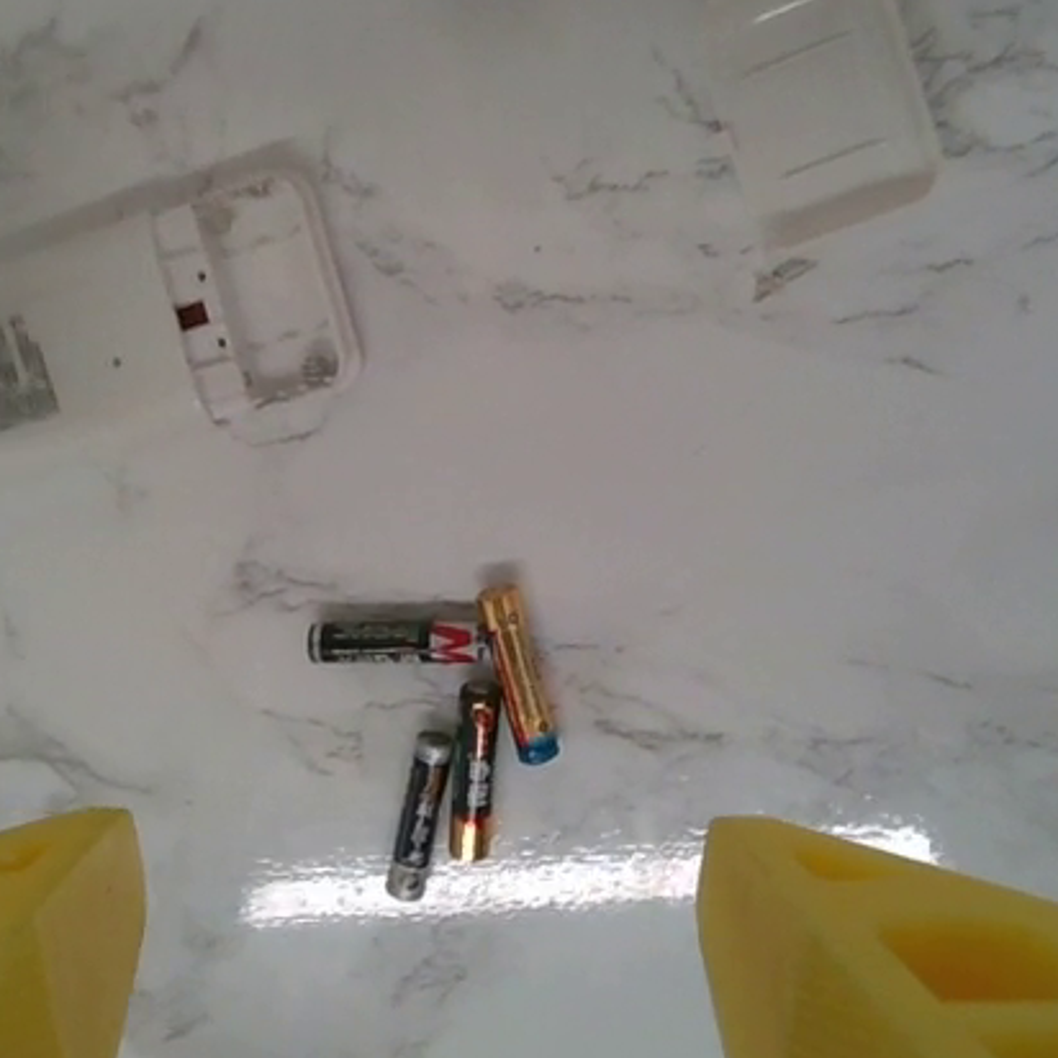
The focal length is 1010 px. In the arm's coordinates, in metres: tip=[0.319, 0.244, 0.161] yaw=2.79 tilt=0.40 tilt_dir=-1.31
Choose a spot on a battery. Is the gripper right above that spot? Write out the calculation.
Battery: at (430, 766)
Going straight down, the gripper lands at: (576, 563)
Offset right in the picture ≈ -0.034 m
Offset up in the picture ≈ -0.051 m
Picture right, in the arm's axes = (cos(yaw), sin(yaw)) = (cos(2.79), sin(2.79)) = (-0.939, 0.344)
Picture up, in the arm's axes = (-sin(yaw), cos(yaw)) = (-0.344, -0.939)
Move = offset right × picture right + offset up × picture up = -0.034 × (-0.939, 0.344) + (-0.051) × (-0.344, -0.939) = (0.049, 0.036) m
Goal = tip + move = (0.319, 0.244) + (0.049, 0.036) = (0.368, 0.280) m
Length of the move = √(0.049² + 0.036²) = 0.061 m
Lined up (within 0.02 m)? 0.061 ≥ 0.02, so no
